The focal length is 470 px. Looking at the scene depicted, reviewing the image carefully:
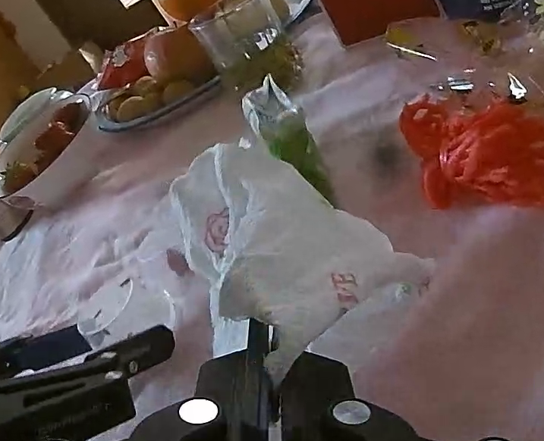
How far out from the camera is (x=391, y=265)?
0.130 m

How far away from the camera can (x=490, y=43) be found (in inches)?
7.58

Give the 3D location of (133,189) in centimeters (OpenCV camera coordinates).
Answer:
(-11.9, -2.6, 38.9)

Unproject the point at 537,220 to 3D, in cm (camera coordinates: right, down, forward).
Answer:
(11.3, 0.1, 17.6)

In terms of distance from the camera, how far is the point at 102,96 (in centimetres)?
52.5

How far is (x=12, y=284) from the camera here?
15.61 inches

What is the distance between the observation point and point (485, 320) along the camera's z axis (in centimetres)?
16.2

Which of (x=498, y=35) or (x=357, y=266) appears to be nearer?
(x=357, y=266)

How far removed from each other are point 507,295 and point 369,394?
0.214 feet

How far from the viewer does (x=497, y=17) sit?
0.259 metres

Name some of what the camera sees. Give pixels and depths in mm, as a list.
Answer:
- white plastic bag [284,248]: 125 mm

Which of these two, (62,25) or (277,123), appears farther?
(62,25)

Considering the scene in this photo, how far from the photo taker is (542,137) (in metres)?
0.166

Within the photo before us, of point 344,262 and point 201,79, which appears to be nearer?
point 344,262

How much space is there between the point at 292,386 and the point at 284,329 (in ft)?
0.067

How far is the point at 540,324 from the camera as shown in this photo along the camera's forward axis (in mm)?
148

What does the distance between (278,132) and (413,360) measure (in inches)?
4.63

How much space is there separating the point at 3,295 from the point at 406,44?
40.5 cm
